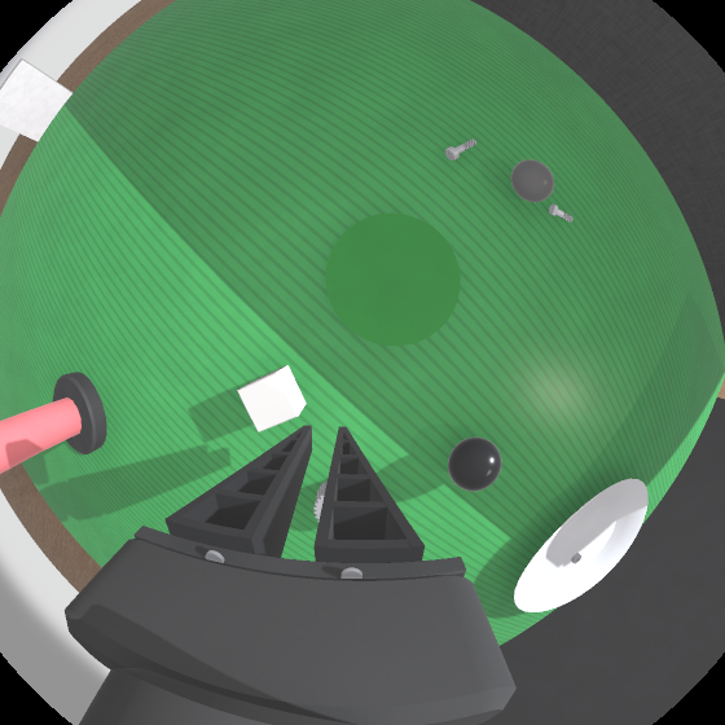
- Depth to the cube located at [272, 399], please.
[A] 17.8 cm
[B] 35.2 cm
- A
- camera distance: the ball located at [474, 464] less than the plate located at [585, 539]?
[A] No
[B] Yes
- B
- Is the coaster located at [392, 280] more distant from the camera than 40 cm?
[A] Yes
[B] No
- B
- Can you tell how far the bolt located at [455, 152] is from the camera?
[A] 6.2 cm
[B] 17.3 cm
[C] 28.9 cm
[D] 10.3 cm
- B
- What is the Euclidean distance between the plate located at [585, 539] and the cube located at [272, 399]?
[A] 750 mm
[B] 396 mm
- B
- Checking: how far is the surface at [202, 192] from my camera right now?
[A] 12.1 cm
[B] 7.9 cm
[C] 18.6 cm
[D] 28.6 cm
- C
